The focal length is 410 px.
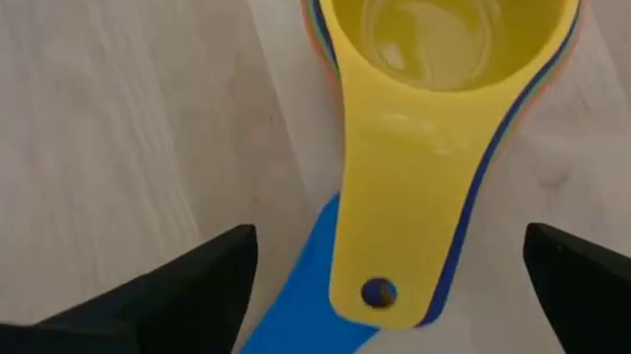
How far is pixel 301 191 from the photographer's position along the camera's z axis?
0.563ft

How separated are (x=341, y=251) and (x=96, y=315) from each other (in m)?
0.07

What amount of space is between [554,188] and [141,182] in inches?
6.84

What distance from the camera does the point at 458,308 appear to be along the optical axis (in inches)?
6.35

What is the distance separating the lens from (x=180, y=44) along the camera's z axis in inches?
7.17

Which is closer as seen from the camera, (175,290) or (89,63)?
(175,290)

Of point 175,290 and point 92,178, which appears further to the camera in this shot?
point 92,178

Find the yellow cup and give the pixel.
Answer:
(436, 30)

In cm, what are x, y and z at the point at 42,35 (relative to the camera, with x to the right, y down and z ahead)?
(-12.1, -6.3, 18.9)

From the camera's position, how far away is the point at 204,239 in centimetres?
17.5

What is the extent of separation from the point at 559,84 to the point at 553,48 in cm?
7.2

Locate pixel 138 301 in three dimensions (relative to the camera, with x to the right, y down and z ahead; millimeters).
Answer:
(-28, 20, 67)

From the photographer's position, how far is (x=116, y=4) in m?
0.19

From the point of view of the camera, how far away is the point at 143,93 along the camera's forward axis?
0.598ft

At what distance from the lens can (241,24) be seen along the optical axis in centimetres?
18.0

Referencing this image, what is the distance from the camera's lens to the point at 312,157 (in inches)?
6.78

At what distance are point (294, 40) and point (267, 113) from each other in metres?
0.03

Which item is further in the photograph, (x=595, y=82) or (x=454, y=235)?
(x=595, y=82)
